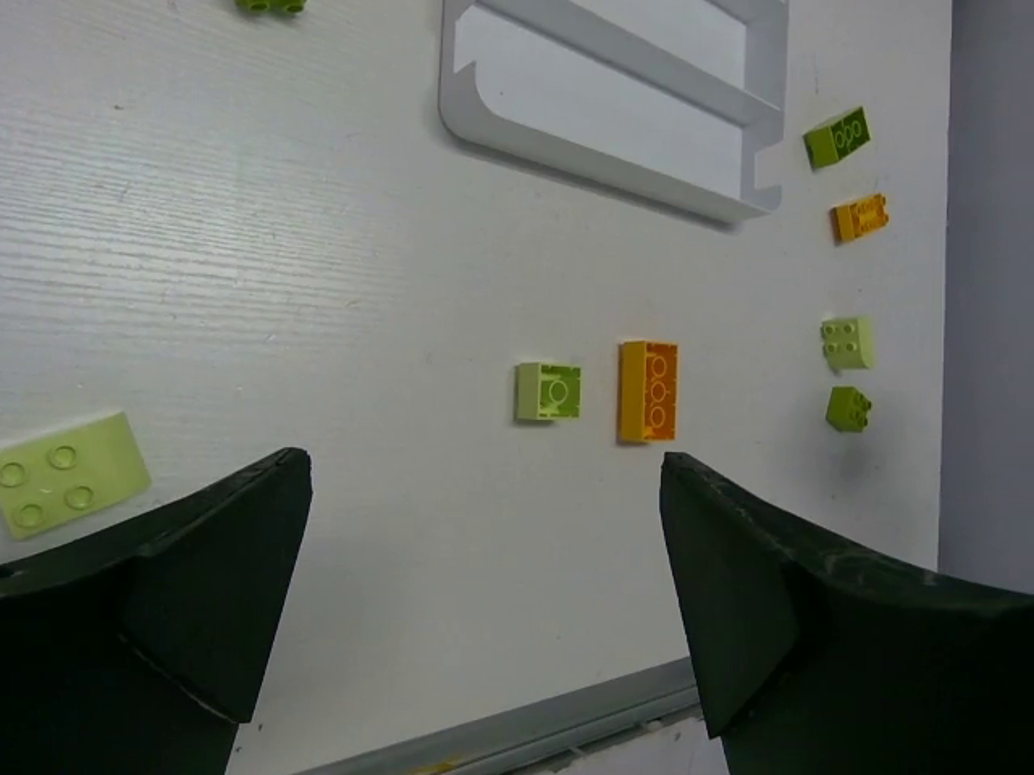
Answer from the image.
[request] Is the breadth of the one-stud lime brick at <546, 386> smaller than 0.05 m?
[reply] yes
[request] What's the actual width across the yellow toy block at <648, 362>?
[reply] In reality, the yellow toy block at <648, 362> is 0.038 m wide.
[request] Can you estimate how long the yellow toy block at <648, 362> is?
[reply] At its longest, the yellow toy block at <648, 362> measures roughly 0.065 m.
[request] The one-stud lime brick at <546, 386> or the white tray, which one's closer?
[reply] Comparing the white tray with the one-stud lime brick at <546, 386>, the nearer to the camera is the one-stud lime brick.
